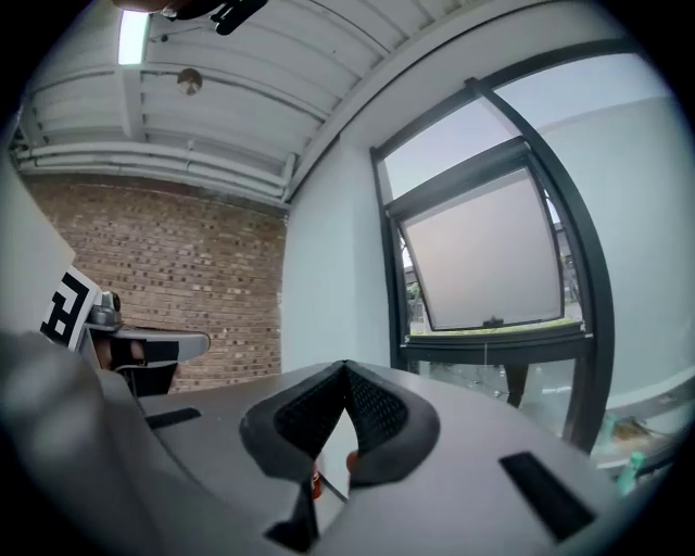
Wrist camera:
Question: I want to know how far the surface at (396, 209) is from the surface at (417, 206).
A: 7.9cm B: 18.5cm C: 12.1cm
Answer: C: 12.1cm

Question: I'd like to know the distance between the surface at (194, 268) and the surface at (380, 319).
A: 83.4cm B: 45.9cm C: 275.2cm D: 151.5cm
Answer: D: 151.5cm

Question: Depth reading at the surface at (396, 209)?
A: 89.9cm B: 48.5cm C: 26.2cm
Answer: A: 89.9cm

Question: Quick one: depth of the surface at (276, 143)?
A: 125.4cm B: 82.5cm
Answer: A: 125.4cm

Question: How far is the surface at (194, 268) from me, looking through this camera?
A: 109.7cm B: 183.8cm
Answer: A: 109.7cm

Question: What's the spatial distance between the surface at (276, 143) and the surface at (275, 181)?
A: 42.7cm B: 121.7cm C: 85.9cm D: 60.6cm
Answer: A: 42.7cm

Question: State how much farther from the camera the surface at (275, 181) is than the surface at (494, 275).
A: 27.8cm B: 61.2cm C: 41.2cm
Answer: B: 61.2cm

